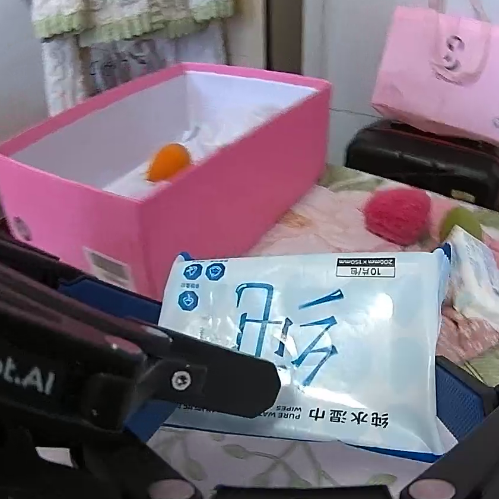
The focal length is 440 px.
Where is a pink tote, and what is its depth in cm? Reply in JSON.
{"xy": [453, 75], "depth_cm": 83.2}
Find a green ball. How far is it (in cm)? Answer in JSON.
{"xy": [459, 216], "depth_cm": 37.4}
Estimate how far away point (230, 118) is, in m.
0.52
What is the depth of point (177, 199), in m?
0.27
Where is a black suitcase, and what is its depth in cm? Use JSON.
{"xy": [463, 168], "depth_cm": 85.1}
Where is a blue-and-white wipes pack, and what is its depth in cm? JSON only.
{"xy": [347, 326], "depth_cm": 14.5}
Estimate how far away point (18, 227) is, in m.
0.34
